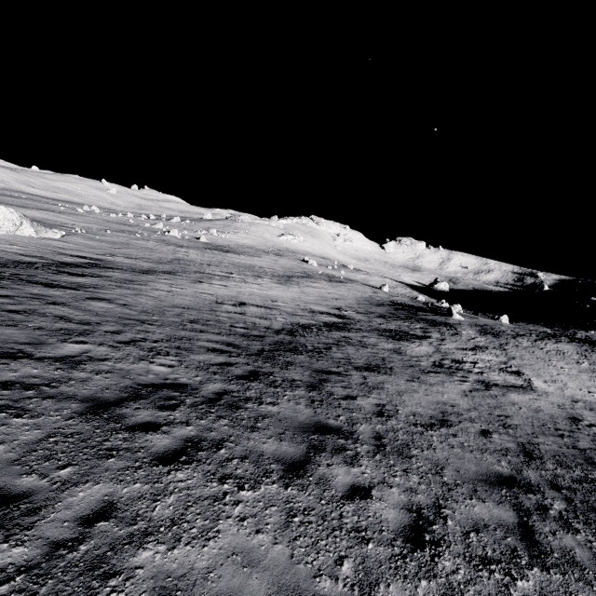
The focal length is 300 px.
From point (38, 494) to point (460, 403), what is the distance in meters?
12.0

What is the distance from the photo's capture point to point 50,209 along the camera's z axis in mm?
52500

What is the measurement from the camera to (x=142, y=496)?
418cm

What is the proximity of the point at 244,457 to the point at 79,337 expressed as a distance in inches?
278

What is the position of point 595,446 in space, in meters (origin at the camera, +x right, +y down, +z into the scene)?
(9.88, 4.93, 9.90)

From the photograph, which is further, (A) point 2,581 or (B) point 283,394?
(B) point 283,394

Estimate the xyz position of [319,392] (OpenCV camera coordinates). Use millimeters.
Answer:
(679, 2932, 9242)

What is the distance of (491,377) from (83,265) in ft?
85.8

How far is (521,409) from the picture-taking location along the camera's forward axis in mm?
12109

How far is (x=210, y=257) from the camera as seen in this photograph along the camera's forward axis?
131 feet

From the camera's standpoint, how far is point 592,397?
52.9 feet

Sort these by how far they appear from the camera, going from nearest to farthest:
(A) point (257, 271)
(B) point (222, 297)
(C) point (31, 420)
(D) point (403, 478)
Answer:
(C) point (31, 420) → (D) point (403, 478) → (B) point (222, 297) → (A) point (257, 271)

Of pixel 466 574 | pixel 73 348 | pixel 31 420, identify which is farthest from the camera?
pixel 73 348

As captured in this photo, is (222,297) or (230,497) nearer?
(230,497)

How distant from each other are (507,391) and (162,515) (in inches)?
619

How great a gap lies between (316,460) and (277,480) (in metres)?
1.06

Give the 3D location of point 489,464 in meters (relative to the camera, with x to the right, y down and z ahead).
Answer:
(4.67, 4.06, 7.27)

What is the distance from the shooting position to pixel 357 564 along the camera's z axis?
392cm

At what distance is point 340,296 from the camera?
34.1 metres

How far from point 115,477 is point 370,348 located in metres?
13.5

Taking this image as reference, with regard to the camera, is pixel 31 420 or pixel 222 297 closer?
pixel 31 420

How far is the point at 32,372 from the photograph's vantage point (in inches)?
263

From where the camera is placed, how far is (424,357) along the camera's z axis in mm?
17312
